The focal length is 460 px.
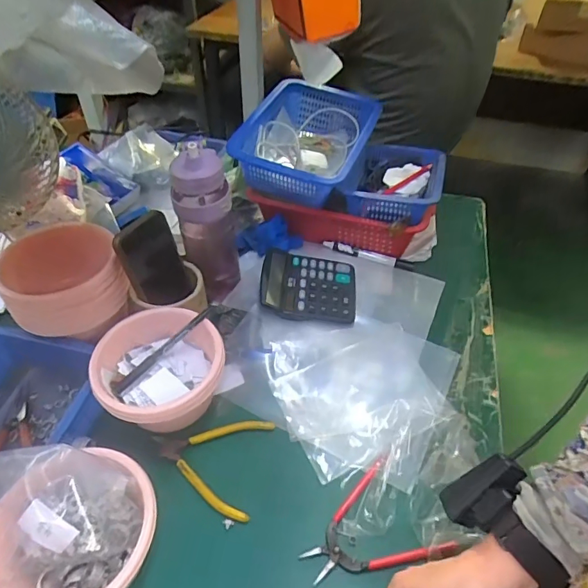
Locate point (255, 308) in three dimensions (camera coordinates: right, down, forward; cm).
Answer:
(-5.9, 2.2, 69.5)

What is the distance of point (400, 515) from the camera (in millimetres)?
520

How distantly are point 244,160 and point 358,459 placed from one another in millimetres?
468

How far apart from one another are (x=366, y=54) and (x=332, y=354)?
826mm

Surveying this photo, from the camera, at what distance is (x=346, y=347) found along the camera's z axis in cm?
67.0

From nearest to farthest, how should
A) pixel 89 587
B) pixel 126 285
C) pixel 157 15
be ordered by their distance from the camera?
pixel 89 587 → pixel 126 285 → pixel 157 15

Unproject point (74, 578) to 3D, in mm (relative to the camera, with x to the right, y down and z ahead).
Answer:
(-213, 277, 446)

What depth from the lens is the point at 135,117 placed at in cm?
240.0

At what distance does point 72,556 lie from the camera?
441 mm

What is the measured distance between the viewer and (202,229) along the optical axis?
64.5cm

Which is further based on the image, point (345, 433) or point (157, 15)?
point (157, 15)

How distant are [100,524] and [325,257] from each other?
0.496 metres

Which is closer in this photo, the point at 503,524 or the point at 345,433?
the point at 503,524

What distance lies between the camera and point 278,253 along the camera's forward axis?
74.2 cm

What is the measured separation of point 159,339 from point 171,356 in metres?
0.031

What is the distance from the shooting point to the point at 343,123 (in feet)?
2.966

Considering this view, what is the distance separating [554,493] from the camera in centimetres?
33.7

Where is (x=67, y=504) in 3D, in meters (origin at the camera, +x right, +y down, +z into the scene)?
(-0.220, 0.204, 0.446)

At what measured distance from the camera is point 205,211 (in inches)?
24.50

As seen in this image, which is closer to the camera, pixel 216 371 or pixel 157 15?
pixel 216 371

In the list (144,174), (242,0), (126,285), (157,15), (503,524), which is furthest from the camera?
(157,15)

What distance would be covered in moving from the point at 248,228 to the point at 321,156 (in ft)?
0.626

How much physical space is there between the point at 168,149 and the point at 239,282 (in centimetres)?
38.6
